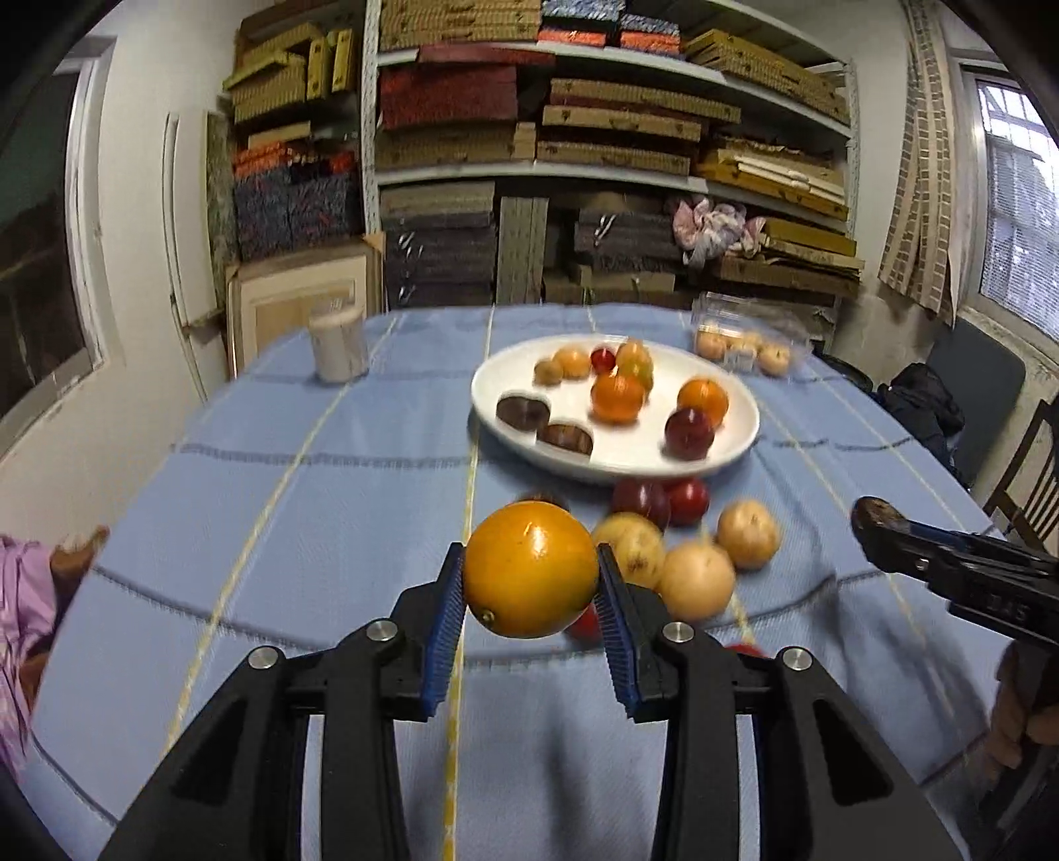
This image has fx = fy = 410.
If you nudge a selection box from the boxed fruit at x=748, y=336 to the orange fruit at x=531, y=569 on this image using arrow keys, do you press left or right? left
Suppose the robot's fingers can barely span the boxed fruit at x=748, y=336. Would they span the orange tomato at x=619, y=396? yes
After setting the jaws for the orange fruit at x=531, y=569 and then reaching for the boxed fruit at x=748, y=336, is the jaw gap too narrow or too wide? too narrow
